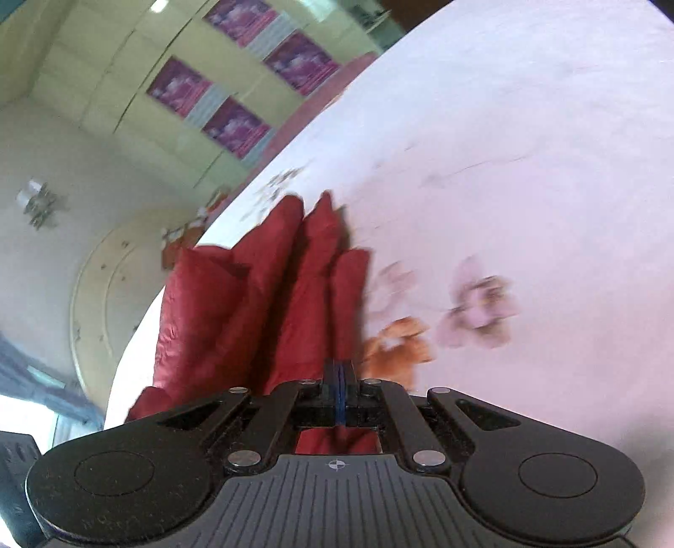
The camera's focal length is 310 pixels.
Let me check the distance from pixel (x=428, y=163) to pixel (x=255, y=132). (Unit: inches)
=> 88.7
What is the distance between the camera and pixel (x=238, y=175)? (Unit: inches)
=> 91.5
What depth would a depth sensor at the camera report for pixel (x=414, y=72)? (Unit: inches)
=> 14.5
